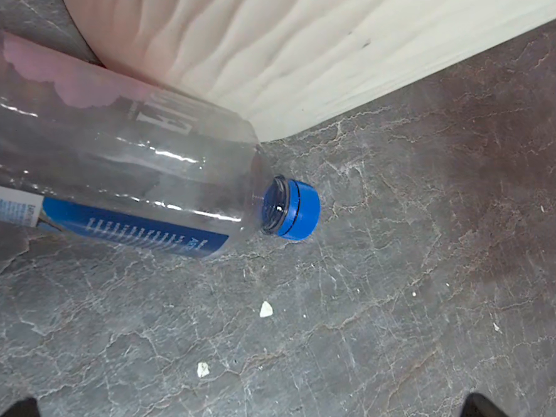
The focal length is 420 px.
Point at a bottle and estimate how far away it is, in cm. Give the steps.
Pixel: (42, 141)
Edges: (88, 236), (139, 81)
Apparent size = √((139 - 88)² + (236 - 81)²) = 163 px
Actual size ≈ 6.3 cm
Depth = focal length · actual size / apparent size = 420 · 6.3 / 163 = 16.2 cm
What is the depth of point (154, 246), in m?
0.19
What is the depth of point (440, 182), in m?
0.35
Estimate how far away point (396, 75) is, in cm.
16.8
